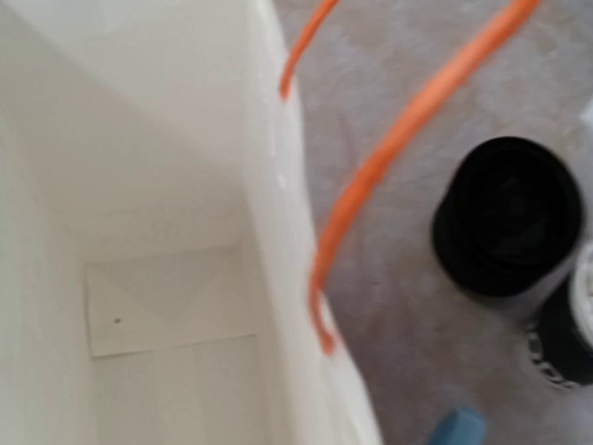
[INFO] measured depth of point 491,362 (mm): 419
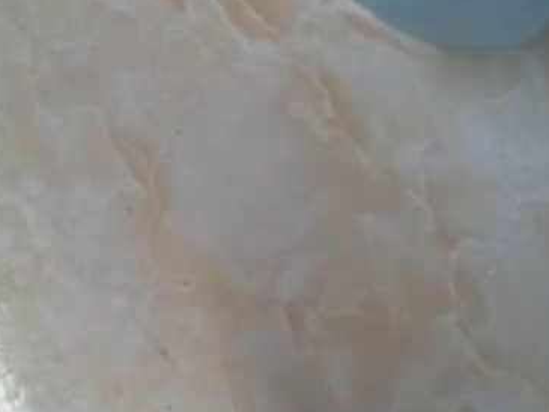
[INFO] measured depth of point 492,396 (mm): 196
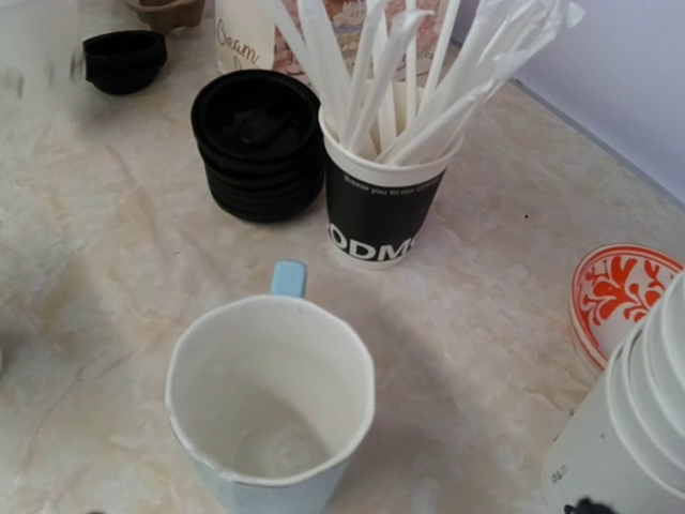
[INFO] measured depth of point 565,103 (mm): 568
